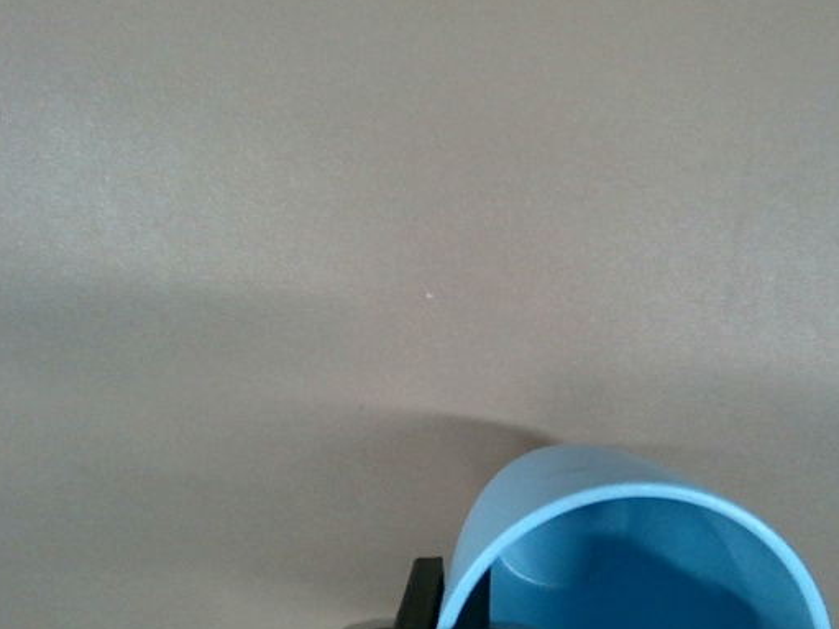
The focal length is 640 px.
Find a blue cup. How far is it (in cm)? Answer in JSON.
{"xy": [603, 547], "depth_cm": 23.0}
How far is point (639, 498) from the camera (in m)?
0.223
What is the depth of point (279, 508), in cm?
22.7
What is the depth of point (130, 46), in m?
0.208
